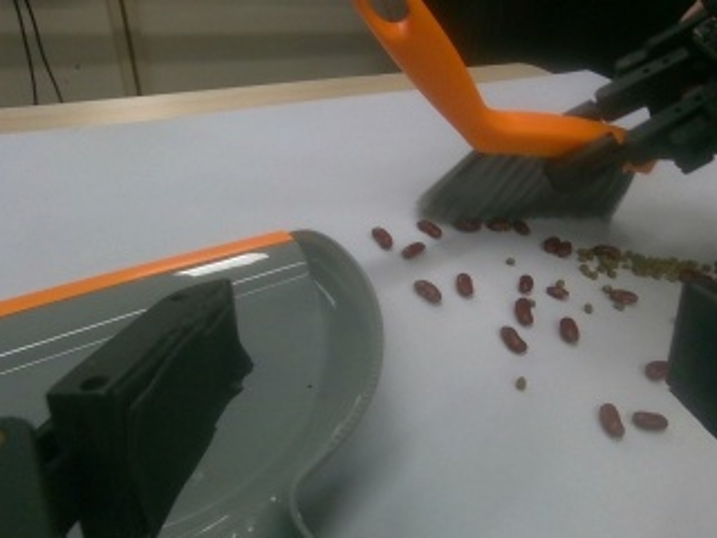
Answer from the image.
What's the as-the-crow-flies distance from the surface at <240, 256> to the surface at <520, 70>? 56.2cm
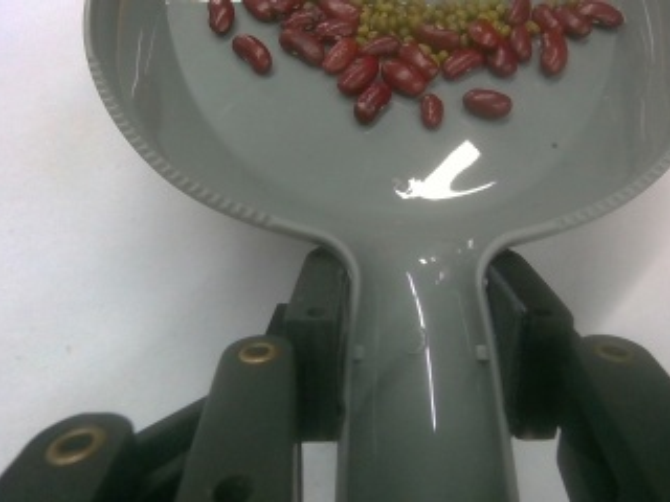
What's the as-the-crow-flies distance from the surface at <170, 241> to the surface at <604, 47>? 16.7cm
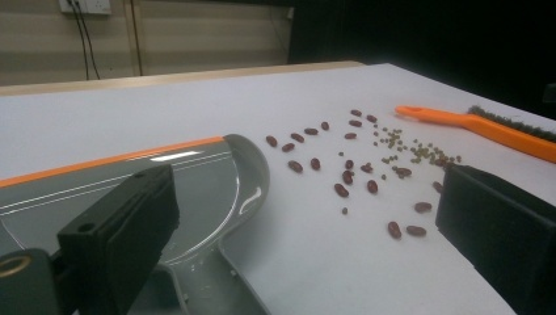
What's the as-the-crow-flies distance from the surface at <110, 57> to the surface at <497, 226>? 148.9cm
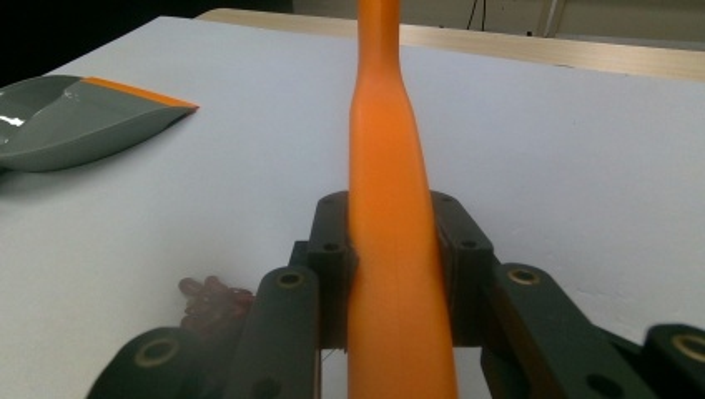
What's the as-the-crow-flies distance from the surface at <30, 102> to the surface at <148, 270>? 29.1cm
